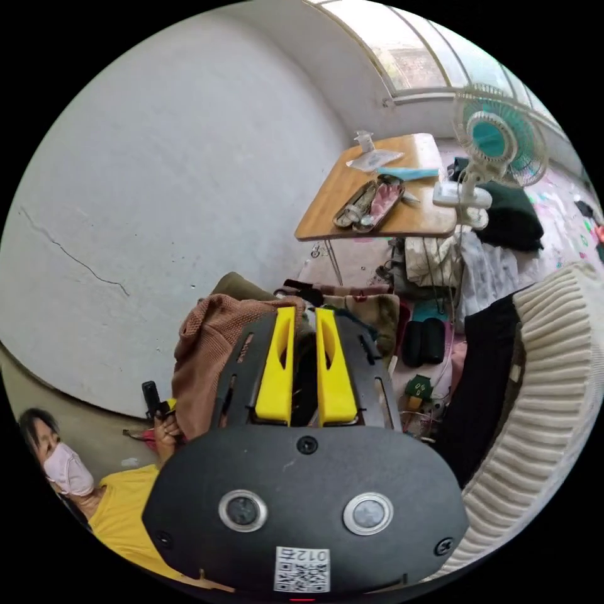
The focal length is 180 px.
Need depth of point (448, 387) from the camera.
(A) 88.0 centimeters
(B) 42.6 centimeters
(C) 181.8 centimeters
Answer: B
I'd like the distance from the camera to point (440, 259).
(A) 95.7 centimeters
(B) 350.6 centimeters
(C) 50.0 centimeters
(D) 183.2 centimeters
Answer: C
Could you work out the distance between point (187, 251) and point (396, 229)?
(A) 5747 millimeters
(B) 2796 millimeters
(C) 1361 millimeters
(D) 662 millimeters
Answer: D
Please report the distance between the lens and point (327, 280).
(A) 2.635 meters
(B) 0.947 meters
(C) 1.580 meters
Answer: B
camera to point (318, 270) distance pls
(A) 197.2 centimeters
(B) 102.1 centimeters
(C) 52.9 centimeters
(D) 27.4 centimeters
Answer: B
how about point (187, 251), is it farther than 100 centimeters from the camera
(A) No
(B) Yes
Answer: A
